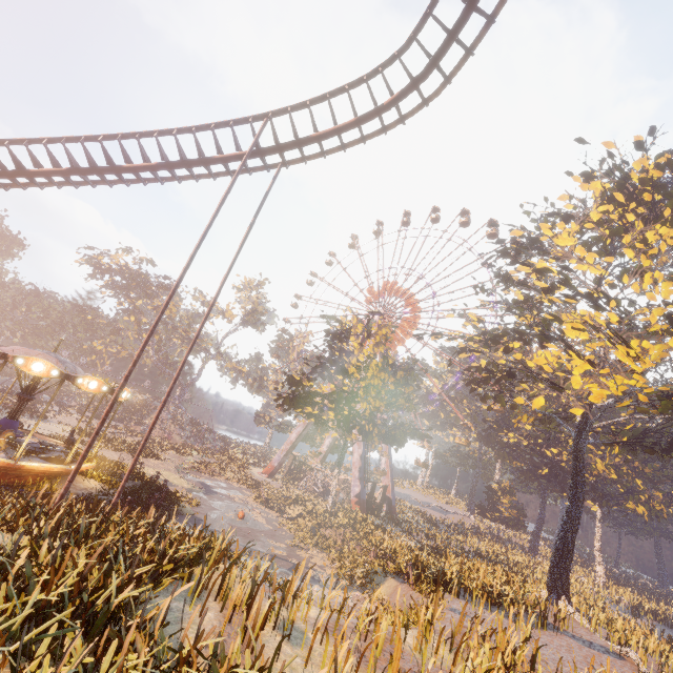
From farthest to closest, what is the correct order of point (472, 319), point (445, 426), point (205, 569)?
1. point (445, 426)
2. point (472, 319)
3. point (205, 569)

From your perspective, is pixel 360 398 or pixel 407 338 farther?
pixel 407 338

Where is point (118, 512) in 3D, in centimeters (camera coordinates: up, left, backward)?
(-559, 693, -1069)

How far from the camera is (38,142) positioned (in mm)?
15594

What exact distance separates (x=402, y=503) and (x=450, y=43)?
62065mm

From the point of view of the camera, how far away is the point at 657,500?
4103cm

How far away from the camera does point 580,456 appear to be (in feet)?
76.4

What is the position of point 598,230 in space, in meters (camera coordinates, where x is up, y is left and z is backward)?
(8.20, -20.36, -26.11)

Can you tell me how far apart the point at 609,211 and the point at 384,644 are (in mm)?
28407

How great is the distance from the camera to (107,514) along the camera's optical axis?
33.6 feet

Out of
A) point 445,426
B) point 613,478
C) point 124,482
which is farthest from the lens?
point 445,426

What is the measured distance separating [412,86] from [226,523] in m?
24.7

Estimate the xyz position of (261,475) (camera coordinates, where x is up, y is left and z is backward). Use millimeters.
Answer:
(-18853, 10173, -45531)

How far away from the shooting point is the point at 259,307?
6606 centimetres

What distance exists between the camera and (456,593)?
54.1 feet

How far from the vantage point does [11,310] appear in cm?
7894

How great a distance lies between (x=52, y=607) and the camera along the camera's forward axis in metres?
5.35

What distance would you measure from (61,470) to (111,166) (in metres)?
13.6

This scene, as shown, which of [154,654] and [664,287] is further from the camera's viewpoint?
[664,287]

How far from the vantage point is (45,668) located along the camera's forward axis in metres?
4.13

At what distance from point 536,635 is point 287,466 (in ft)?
123

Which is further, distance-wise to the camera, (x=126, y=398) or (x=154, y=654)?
(x=126, y=398)

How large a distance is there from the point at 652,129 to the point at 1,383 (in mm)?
74310
